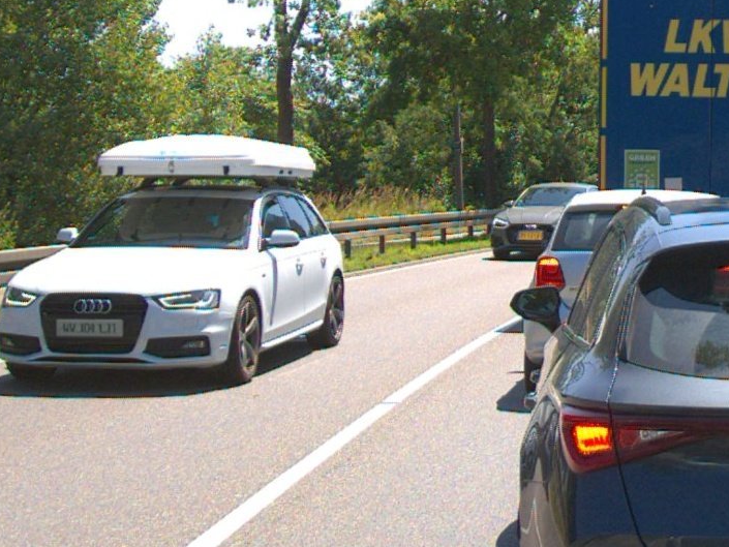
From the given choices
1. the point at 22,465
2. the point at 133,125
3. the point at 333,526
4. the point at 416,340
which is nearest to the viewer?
the point at 333,526

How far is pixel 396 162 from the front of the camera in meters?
55.2

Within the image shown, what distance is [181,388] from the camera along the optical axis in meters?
12.6

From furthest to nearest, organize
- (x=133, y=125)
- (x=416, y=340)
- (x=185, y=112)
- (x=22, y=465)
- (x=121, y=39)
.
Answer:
(x=185, y=112) → (x=133, y=125) → (x=121, y=39) → (x=416, y=340) → (x=22, y=465)

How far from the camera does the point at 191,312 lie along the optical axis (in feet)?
42.0

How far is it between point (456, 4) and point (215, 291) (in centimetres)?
2571

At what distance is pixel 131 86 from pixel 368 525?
2352cm

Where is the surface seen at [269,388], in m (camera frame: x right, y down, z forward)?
(-0.68, 0.79, 12.42)

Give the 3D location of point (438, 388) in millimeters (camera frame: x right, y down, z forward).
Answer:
(555, 809, 12426)

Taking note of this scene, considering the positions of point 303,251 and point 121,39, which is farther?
point 121,39

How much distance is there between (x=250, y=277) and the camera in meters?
13.2

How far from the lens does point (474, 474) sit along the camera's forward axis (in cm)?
901

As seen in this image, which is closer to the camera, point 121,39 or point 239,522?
point 239,522

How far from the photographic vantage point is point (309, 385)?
1268cm

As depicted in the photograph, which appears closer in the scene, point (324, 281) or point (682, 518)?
point (682, 518)

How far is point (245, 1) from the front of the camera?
2757cm

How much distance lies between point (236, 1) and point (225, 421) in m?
17.7

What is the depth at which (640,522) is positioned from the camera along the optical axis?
149 inches

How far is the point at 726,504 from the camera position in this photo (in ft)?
12.6

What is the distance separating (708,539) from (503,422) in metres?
7.00

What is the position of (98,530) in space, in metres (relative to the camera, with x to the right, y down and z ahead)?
(-1.12, 1.04, 7.44)

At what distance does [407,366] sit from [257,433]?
3.70 m

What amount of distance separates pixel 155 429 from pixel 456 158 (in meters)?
44.1
